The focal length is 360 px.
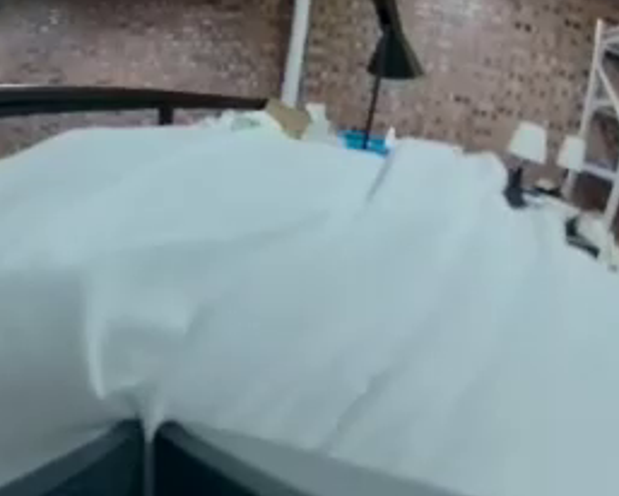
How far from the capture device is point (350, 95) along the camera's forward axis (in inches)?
107.30

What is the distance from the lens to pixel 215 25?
2677mm

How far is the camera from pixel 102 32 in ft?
9.09

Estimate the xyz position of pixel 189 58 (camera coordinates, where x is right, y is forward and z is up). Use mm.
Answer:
(-917, 2792, 1638)

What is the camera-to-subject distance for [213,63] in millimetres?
2785

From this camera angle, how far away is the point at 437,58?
2.56m

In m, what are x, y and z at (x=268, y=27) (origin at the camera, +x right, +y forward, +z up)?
(-0.208, 2.646, 1.713)

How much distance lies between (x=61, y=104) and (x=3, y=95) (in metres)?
0.20

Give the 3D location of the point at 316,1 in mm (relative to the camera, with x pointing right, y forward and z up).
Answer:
(180, 2530, 1814)

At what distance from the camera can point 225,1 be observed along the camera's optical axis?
260.1 centimetres

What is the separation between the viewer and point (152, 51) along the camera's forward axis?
2795mm

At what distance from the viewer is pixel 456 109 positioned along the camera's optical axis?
8.697ft

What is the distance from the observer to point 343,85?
8.890 ft
